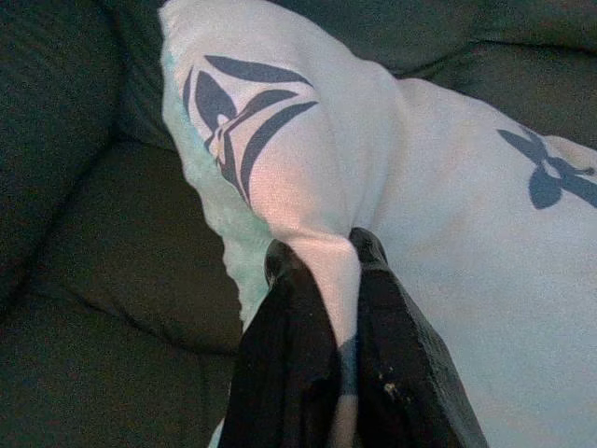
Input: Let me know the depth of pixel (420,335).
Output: Looks like 0.062 meters.
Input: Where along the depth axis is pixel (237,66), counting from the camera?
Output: Approximately 0.118 meters.
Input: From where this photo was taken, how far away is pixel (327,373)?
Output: 0.057 meters from the camera.
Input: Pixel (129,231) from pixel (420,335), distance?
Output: 0.373 meters
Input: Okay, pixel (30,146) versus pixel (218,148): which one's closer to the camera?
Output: Going with pixel (218,148).
